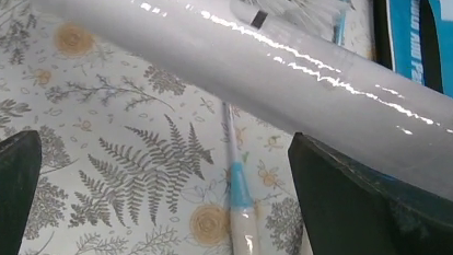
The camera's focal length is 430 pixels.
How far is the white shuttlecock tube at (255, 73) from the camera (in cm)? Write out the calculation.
Real size ≈ 5.8 cm
Opposite edges: (240, 106), (280, 20)
Apparent size = √((280 − 240)² + (106 − 20)²) = 95 px
Depth = focal length × real size ÷ apparent size = 430 × 5.8 ÷ 95 = 26.3 cm
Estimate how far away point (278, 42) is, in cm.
25.5
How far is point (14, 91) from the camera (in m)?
0.430
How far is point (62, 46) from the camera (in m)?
0.450
